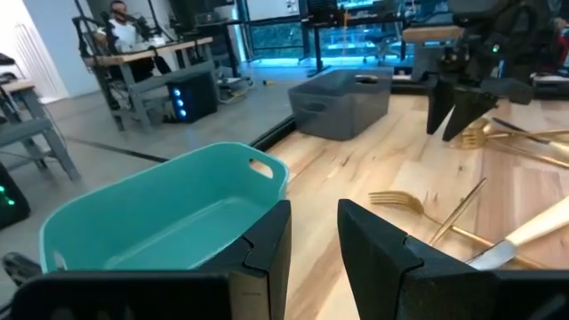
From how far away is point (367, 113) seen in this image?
0.524 meters

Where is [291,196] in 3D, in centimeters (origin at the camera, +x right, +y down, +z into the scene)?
(0.5, 4.4, 38.1)

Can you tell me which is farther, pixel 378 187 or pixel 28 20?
pixel 28 20

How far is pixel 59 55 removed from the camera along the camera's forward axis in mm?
3969

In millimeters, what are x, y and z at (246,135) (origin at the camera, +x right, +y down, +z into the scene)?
(-385, -258, 2738)

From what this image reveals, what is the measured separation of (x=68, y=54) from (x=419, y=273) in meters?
5.327

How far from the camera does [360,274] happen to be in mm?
82

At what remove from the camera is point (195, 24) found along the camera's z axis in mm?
3707

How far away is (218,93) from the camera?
12.133ft

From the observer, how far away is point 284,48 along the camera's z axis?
4.525 metres

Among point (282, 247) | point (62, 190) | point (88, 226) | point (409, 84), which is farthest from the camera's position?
point (62, 190)

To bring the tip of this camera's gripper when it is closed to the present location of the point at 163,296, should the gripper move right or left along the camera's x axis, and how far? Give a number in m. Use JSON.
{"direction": "left", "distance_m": 0.026}

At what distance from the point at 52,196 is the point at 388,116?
8.451 ft

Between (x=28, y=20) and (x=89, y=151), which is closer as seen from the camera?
(x=89, y=151)

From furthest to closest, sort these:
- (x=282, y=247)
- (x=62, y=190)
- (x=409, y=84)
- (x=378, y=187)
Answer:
(x=62, y=190) > (x=409, y=84) > (x=378, y=187) > (x=282, y=247)

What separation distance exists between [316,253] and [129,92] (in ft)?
10.504

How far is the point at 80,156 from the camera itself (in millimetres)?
2804

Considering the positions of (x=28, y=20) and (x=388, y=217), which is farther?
(x=28, y=20)

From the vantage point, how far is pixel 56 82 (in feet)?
13.287

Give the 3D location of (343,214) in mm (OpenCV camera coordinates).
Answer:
(19, 17, 96)

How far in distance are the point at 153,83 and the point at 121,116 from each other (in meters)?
0.742

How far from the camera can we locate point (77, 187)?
226.2cm

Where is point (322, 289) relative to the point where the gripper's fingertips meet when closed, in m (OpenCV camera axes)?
(0.020, 0.092, 0.142)

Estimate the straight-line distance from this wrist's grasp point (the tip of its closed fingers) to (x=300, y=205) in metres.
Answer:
0.254

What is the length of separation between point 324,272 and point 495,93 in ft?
0.987

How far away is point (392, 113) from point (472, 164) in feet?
0.746

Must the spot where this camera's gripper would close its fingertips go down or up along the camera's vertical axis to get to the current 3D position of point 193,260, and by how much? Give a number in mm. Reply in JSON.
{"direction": "down", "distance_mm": 82}
